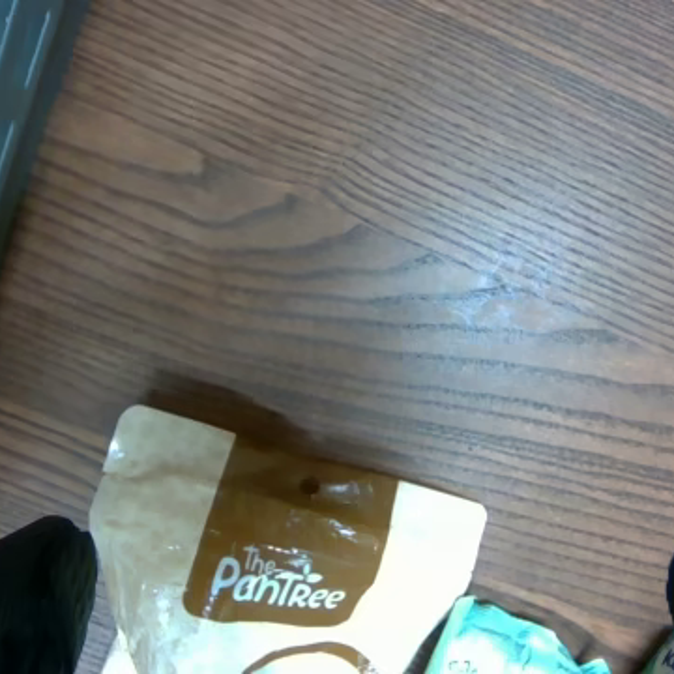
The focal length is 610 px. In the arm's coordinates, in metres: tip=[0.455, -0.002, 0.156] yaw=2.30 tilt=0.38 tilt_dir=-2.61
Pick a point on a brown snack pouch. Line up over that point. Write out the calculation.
Brown snack pouch: at (287, 560)
Spot straight below the gripper: (342, 388)
Error right in the image ≈ -0.021 m
Error up in the image ≈ -0.061 m
Image right, in the arm's axes = (cos(yaw), sin(yaw)) = (cos(2.30), sin(2.30)) = (-0.666, 0.746)
Image up, in the arm's axes = (-sin(yaw), cos(yaw)) = (-0.746, -0.666)
Move = error right · image right + error up · image up = -0.021 · (-0.666, 0.746) + (-0.061) · (-0.746, -0.666) = (0.059, 0.025) m
Goal = tip + move = (0.455, -0.002) + (0.059, 0.025) = (0.514, 0.023) m
Distance to move = √(0.059² + 0.025²) = 0.064 m
Lined up already (within 0.02 m)? 0.064 ≥ 0.02, so no
